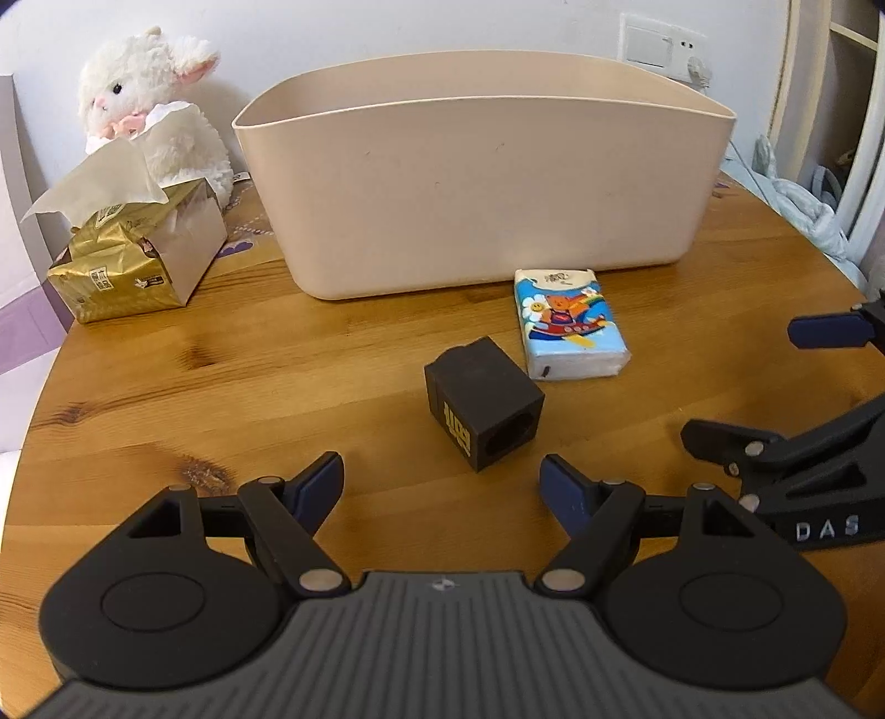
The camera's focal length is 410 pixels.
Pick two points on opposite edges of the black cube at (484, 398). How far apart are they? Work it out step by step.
Actual span: about 5.1 cm
Edges: (447, 350), (520, 446)
Span in the image = sqrt((520 - 447)^2 + (446 - 350)^2) = 121 px
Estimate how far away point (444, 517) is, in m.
0.157
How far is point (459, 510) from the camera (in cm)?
15.9
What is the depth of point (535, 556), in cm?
14.4
